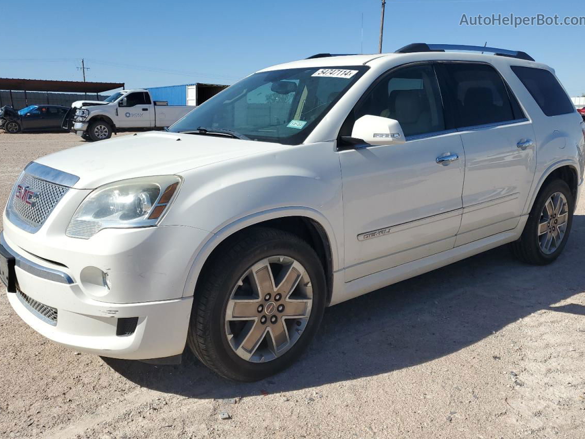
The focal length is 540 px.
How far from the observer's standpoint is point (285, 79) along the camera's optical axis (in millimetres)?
3959

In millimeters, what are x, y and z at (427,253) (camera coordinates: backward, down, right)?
(-3841, 242, 974)

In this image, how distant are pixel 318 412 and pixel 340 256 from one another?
0.93 m

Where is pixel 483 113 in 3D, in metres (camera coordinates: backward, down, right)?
(-4.21, -0.83, 1.50)

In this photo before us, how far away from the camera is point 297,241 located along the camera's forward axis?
3.01 m

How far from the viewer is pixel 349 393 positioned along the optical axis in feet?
9.60

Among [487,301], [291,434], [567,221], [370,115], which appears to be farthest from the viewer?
[567,221]

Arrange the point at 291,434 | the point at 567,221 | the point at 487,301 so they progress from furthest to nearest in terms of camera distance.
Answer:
the point at 567,221, the point at 487,301, the point at 291,434

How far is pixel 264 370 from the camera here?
9.95 ft

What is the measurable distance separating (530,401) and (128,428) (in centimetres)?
209

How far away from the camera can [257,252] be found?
2.83 metres

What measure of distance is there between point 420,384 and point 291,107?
6.31 ft

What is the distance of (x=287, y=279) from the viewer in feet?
9.91

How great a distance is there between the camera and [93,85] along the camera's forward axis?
4030cm

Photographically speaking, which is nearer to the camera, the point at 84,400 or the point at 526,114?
the point at 84,400

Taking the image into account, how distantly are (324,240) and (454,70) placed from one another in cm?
188

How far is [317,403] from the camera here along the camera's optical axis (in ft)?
9.30

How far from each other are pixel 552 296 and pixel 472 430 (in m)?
2.10

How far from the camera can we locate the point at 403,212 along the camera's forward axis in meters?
3.52

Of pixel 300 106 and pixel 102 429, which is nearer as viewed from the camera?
pixel 102 429

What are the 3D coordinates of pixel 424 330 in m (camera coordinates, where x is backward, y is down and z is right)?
(-3.69, 0.77, 0.91)

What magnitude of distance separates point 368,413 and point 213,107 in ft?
8.37
